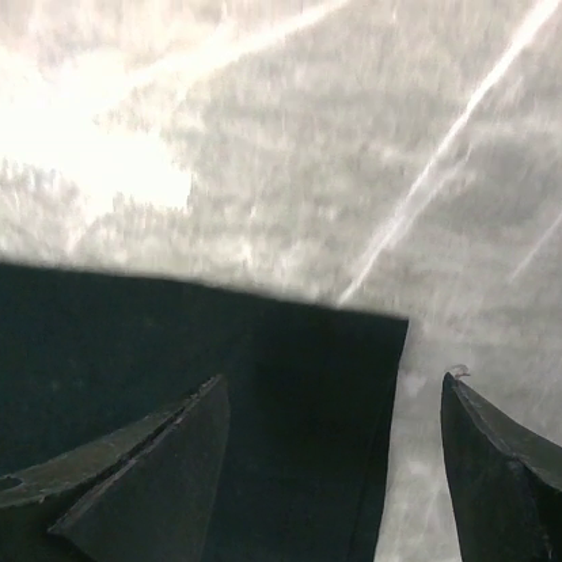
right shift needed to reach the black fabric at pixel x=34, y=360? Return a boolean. False
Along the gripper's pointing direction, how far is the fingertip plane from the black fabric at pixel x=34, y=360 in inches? 0.6
